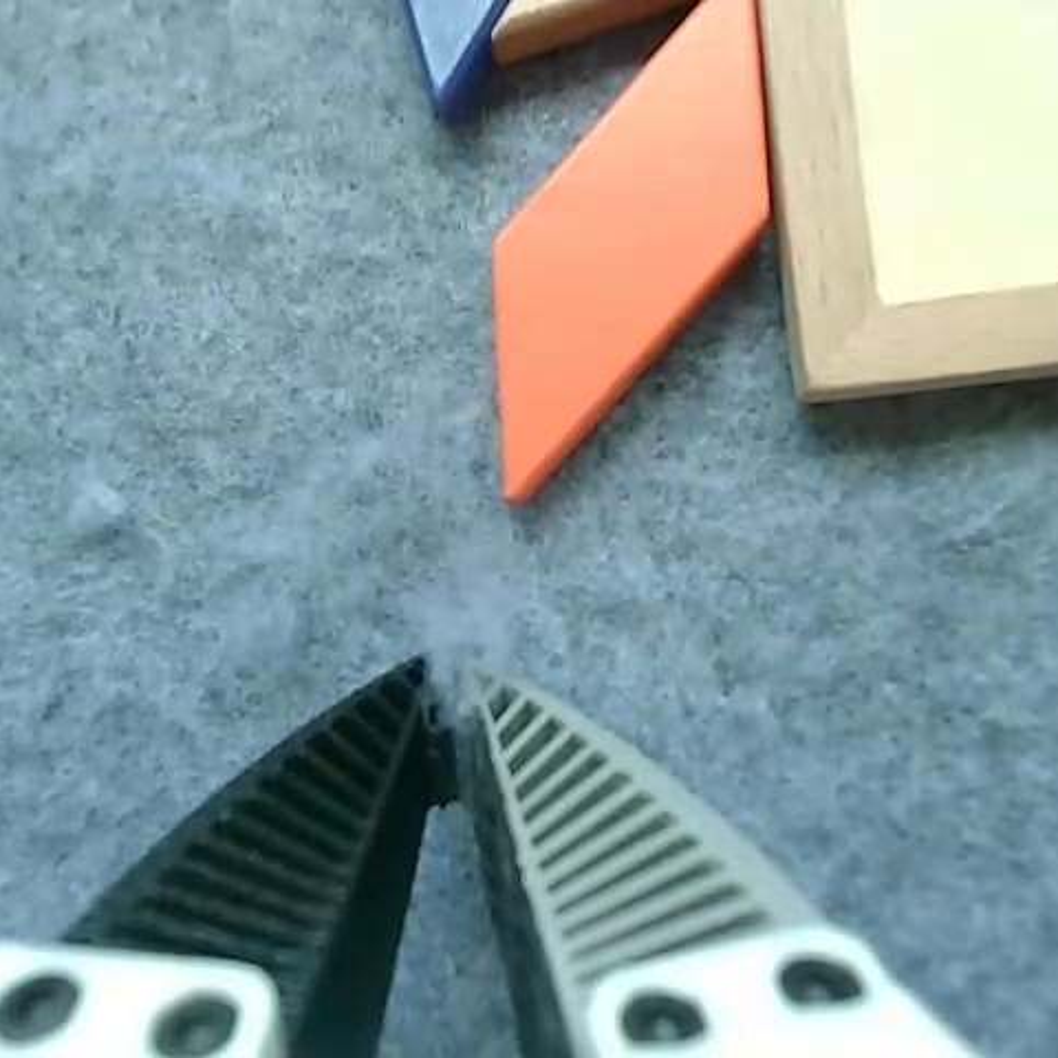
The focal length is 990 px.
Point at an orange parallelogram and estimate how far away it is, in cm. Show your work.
Location: (611, 254)
Edges: (549, 179), (697, 307)
Span in pixels = √((697 - 549)² + (307 - 179)²) = 196 px
True span ≈ 2.5 cm
Distance = focal length · true span / span in pixels = 990 · 2.5 / 196 = 12.6 cm
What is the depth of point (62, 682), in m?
0.143
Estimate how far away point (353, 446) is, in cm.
14.0
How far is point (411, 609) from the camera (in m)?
0.137
